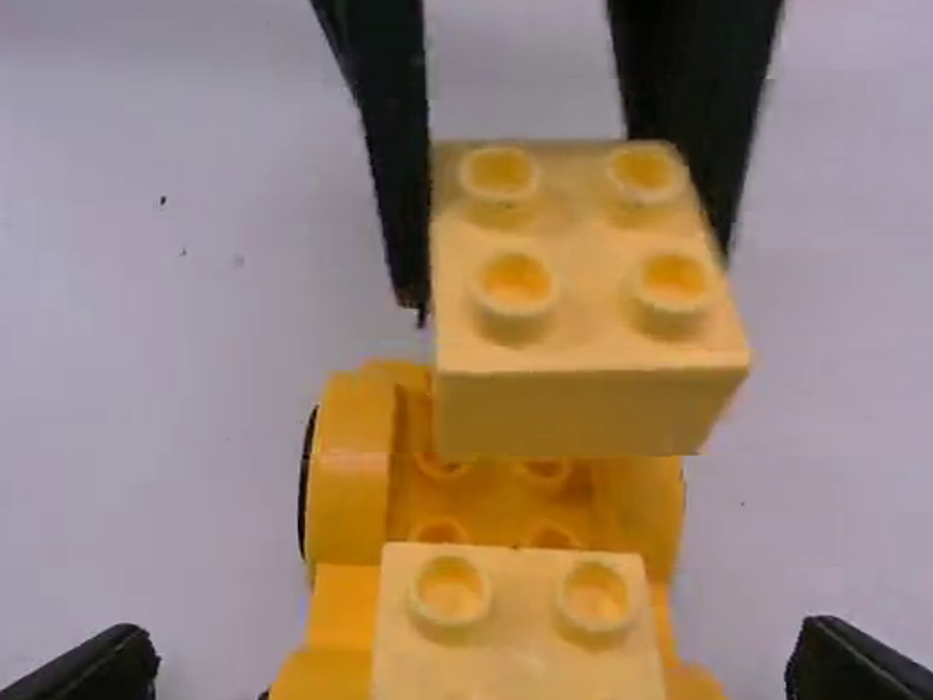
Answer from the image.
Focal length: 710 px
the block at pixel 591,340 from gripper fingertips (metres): 0.049
